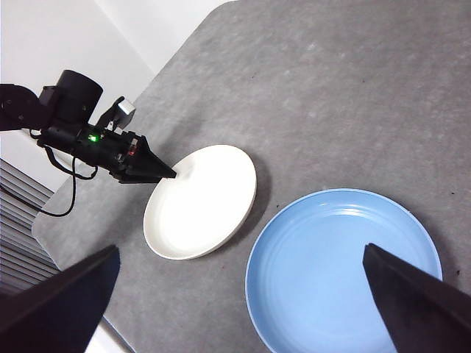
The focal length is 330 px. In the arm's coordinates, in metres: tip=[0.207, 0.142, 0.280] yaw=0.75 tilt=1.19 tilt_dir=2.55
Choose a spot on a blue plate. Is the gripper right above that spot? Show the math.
Blue plate: at (311, 304)
Going straight down, the gripper lands: below the image
Gap right in the image ≈ -0.052 m
Gap up in the image ≈ 0.080 m
Image right, in the arm's axes = (cos(yaw), sin(yaw)) = (cos(0.75), sin(0.75)) = (0.732, 0.682)
Image up, in the arm's axes = (-sin(yaw), cos(yaw)) = (-0.682, 0.732)
Move = gap right · image right + gap up · image up = -0.052 · (0.732, 0.682) + 0.080 · (-0.682, 0.732) = (-0.093, 0.023) m
Target = tip + move = (0.207, 0.142) + (-0.093, 0.023) = (0.114, 0.165) m
Distance to move = √((-0.093)² + 0.023²) = 0.096 m
Lined up (within 0.02 m)? 0.096 ≥ 0.02, so no
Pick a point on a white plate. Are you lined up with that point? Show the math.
White plate: at (196, 209)
Going straight down, the gripper lands: below the image
Gap right in the image ≈ -0.208 m
Gap up in the image ≈ 0.249 m
Image right, in the arm's axes = (cos(yaw), sin(yaw)) = (cos(0.75), sin(0.75)) = (0.732, 0.682)
Image up, in the arm's axes = (-sin(yaw), cos(yaw)) = (-0.682, 0.732)
Move = gap right · image right + gap up · image up = -0.208 · (0.732, 0.682) + 0.249 · (-0.682, 0.732) = (-0.322, 0.040) m
Target = tip + move = (0.207, 0.142) + (-0.322, 0.040) = (-0.115, 0.182) m
Distance to move = √((-0.322)² + 0.040²) = 0.324 m
Lined up (within 0.02 m)? 0.324 ≥ 0.02, so no
